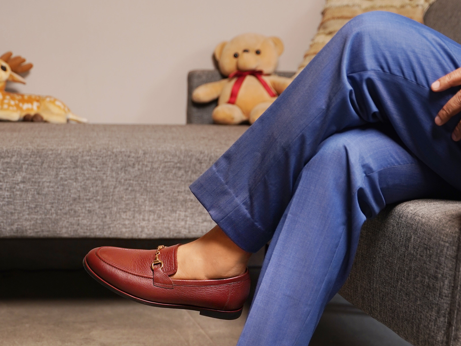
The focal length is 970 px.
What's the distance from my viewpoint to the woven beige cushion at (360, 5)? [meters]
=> 2.54m
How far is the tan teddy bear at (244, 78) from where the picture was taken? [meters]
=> 2.48m
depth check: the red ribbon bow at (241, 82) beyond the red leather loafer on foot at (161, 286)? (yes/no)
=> yes
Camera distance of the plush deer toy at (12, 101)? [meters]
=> 2.40m
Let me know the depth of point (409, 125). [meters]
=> 1.54m
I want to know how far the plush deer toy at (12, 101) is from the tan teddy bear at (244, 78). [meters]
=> 0.59m
